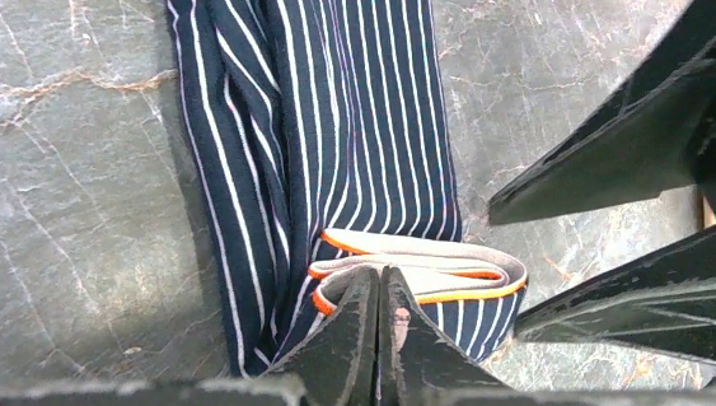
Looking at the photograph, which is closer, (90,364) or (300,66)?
(90,364)

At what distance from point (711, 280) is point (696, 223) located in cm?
25.2

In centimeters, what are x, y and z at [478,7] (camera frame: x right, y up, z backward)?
(5.0, 8.1, -22.7)

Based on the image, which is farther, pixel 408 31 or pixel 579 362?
pixel 579 362

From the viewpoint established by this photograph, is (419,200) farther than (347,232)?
Yes

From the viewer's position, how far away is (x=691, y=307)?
0.15 metres

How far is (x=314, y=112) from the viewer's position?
154mm

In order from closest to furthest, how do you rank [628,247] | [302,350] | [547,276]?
[302,350] < [547,276] < [628,247]

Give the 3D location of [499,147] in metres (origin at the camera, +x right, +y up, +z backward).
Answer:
(0.058, 0.023, -0.223)

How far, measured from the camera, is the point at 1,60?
119mm

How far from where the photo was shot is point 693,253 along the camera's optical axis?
137 millimetres

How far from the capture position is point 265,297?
0.14 m

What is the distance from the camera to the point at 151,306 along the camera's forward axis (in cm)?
13.0

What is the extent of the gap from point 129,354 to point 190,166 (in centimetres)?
4.7

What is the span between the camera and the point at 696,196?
0.35 m

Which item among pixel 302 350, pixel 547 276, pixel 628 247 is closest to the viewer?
pixel 302 350

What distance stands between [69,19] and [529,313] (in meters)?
0.15

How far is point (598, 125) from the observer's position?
172 millimetres

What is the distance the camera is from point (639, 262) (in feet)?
0.50

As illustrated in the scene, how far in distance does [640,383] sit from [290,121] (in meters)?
0.23

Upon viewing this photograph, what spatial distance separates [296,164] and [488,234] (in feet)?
0.31

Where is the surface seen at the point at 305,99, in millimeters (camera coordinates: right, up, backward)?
(-14, 28, -152)

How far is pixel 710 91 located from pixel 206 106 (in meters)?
0.14
